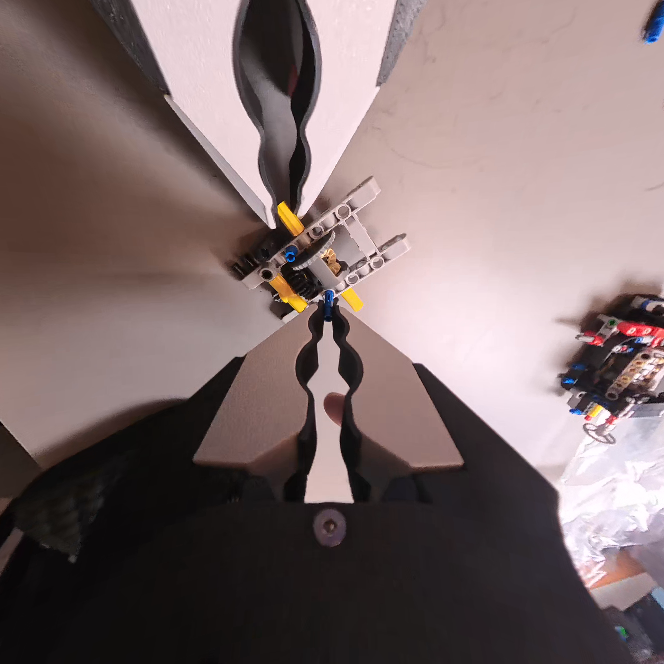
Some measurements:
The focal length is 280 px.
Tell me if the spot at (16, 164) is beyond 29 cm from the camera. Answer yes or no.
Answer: no
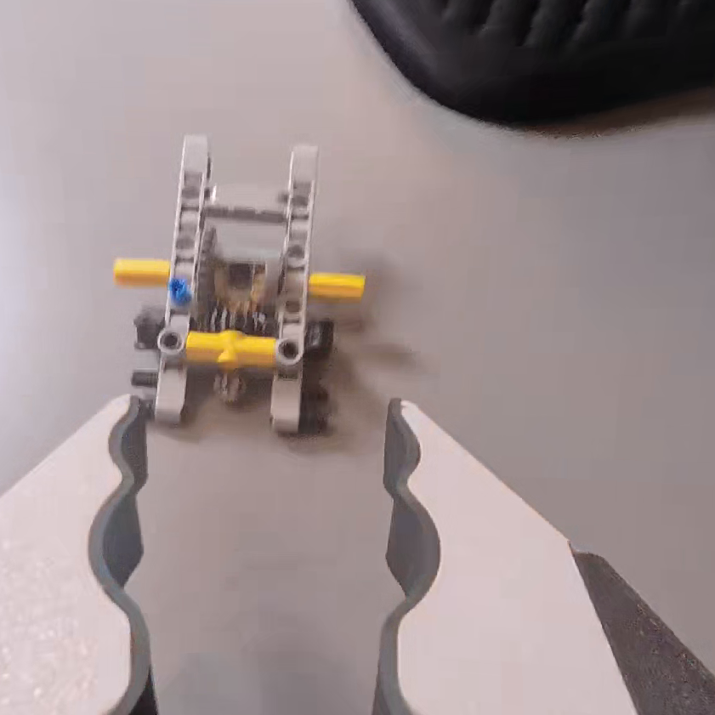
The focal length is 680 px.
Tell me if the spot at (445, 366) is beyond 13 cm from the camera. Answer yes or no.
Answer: yes
